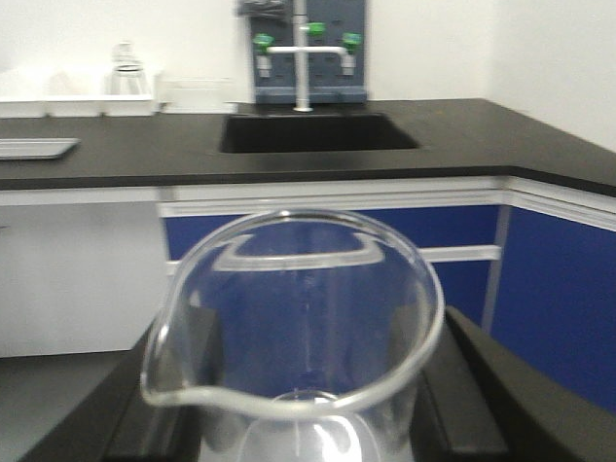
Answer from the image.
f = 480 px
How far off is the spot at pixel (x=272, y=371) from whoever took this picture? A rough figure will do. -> Approx. 12 centimetres.
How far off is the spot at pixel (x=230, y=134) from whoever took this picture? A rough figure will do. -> Approx. 142 centimetres.
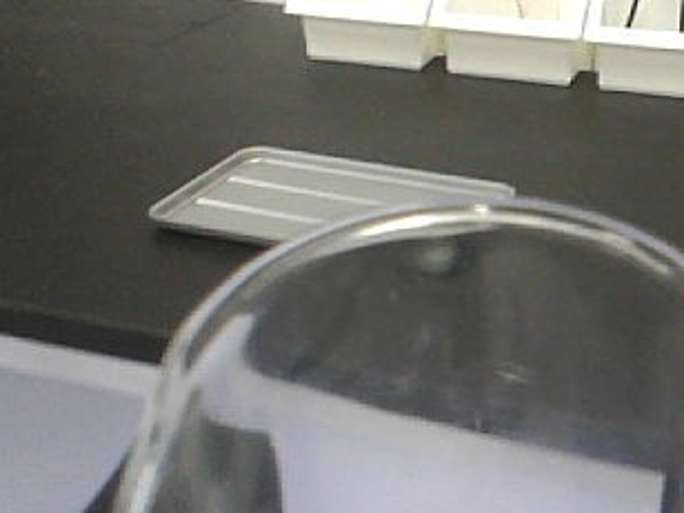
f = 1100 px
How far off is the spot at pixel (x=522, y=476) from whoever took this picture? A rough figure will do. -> Approx. 11 centimetres.
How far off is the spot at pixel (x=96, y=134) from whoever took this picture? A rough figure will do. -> Approx. 101 centimetres.
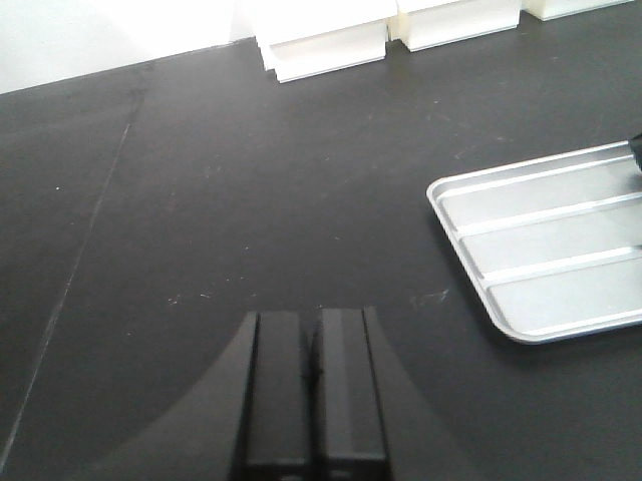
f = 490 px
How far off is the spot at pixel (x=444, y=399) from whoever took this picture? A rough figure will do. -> Approx. 24 centimetres.
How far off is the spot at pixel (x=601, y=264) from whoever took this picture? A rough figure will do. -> Approx. 28 centimetres.
